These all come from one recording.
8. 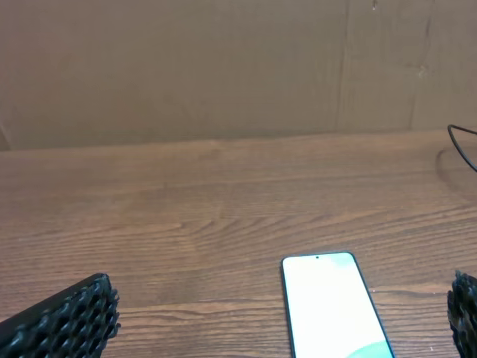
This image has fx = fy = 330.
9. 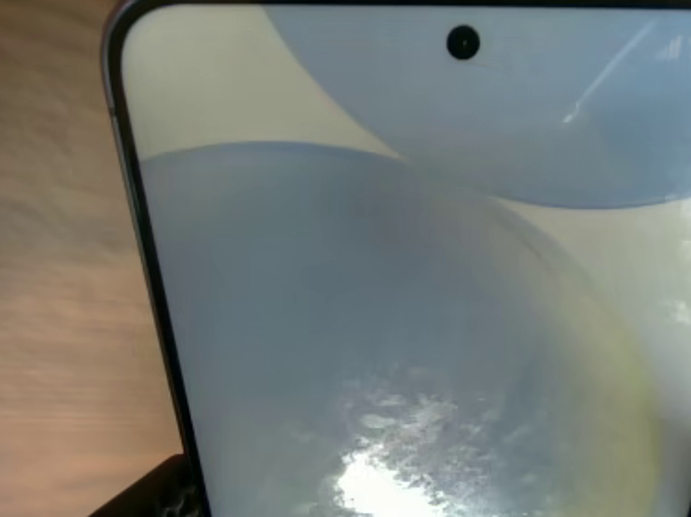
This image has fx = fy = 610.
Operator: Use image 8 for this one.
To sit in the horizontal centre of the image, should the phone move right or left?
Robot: Left.
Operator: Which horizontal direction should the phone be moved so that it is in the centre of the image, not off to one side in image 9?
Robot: Left.
